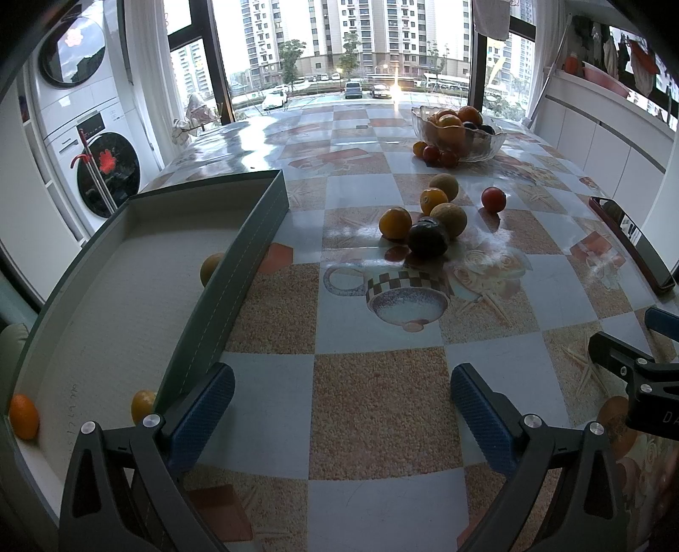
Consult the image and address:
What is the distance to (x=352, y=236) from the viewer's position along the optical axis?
18.6 centimetres

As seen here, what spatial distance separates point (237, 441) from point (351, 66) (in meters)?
2.592

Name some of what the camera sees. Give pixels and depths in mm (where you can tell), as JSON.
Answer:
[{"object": "red tomato", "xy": [493, 198], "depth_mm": 187}, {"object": "grey tray", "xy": [238, 259], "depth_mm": 139}, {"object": "red case", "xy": [632, 242]}, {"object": "dark plum", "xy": [429, 237], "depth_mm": 154}]

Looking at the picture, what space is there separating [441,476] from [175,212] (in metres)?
0.304

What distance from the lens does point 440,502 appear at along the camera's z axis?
7.7 centimetres

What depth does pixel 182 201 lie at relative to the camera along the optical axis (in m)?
0.219

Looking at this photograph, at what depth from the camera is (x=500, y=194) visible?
0.184 meters

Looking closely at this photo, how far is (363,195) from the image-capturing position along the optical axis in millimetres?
224

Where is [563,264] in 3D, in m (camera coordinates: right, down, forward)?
(0.179, -0.021, 0.154)

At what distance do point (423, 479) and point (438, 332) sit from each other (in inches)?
2.96

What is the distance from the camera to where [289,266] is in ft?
0.562

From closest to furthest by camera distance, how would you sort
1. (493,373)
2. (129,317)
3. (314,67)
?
(493,373), (129,317), (314,67)

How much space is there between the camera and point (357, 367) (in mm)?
124

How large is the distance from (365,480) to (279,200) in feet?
0.625

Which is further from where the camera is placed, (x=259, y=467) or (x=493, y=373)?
(x=493, y=373)

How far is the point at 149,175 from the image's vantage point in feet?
4.228

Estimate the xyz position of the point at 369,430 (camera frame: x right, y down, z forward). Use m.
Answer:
(0.012, 0.061, 0.103)

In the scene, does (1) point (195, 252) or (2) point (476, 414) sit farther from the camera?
(1) point (195, 252)
